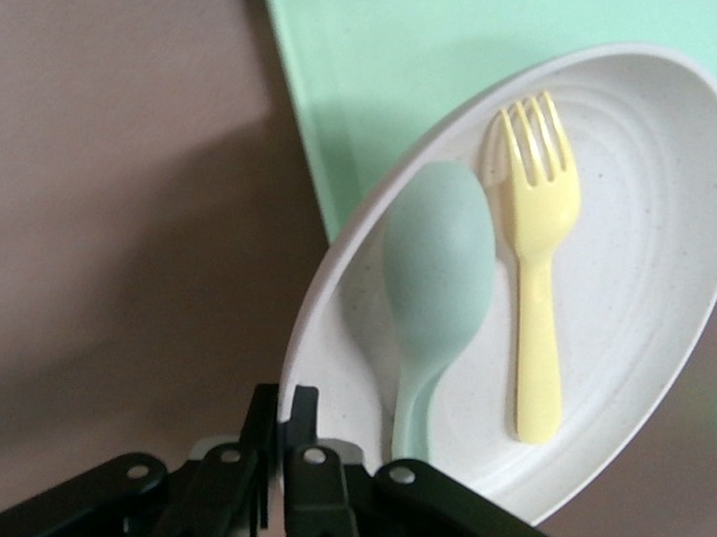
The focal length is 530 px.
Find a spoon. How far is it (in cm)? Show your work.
Pixel: (440, 254)
Edges: (392, 310), (486, 310)
Size in the image = 486 − 392 = 94 px
Real size ≈ 2.9 cm
Depth = focal length × real size / size in the image = 530 × 2.9 / 94 = 16.4 cm
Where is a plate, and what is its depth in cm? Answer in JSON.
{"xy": [639, 265], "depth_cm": 20.8}
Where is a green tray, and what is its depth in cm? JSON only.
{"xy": [406, 6], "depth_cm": 21.9}
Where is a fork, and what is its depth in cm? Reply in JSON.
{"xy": [546, 193], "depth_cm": 16.7}
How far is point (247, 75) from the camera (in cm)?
20.4
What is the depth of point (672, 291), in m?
0.210
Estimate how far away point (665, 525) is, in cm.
45.4
